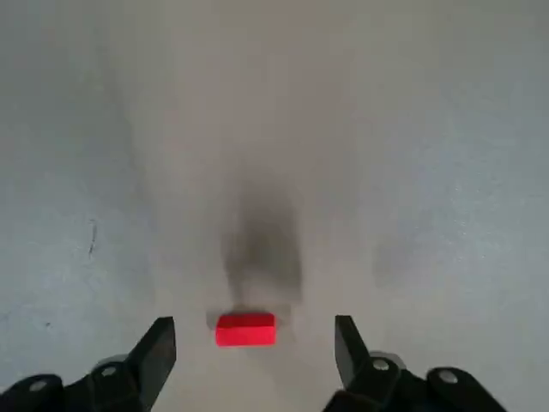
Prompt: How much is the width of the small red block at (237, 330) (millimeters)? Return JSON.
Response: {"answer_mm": 17}

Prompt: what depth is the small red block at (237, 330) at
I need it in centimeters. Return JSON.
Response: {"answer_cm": 17.4}

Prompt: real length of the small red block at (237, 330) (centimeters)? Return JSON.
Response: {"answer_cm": 3.2}

